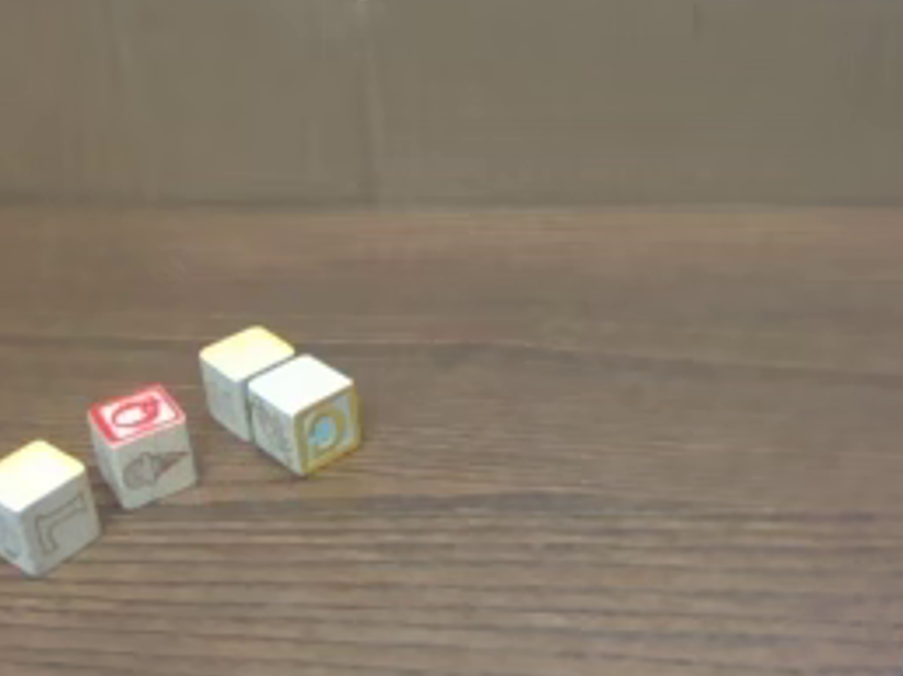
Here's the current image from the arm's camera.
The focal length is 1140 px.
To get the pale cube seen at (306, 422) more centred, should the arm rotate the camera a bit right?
No.

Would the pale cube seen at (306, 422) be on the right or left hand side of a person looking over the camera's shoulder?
Left.

